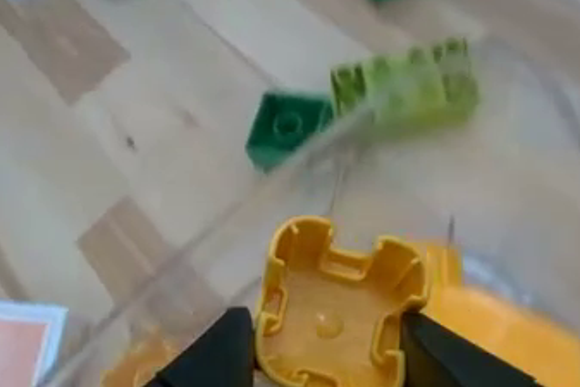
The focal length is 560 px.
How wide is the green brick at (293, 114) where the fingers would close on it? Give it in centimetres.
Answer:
Around 3.8 cm, I'd say.
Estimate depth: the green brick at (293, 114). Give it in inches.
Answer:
Close to 10.1 in.
